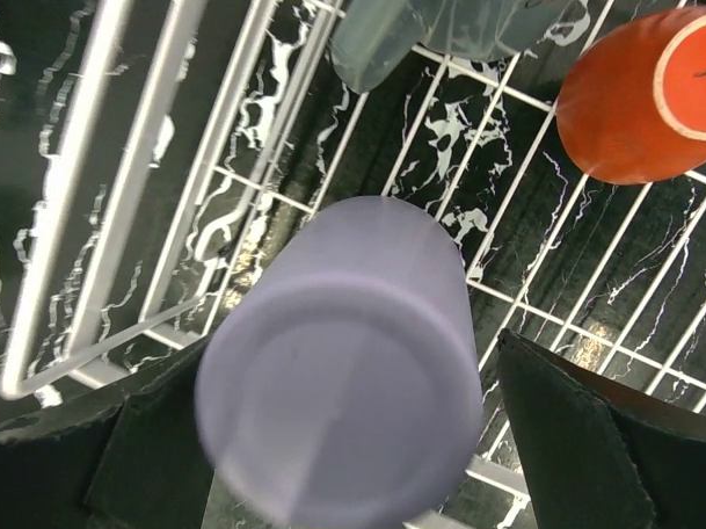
### Suppose the orange cup at [638, 93] gets towed away from the upside-down lilac cup at [342, 395]. Which side of the orange cup at [638, 93] is at the front, left or right? Answer in JSON.
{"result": "right"}

### If the orange cup at [638, 93] were reflected across the gripper in the camera view, which side of the gripper would it end up on, left or right? Answer in JSON.
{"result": "left"}

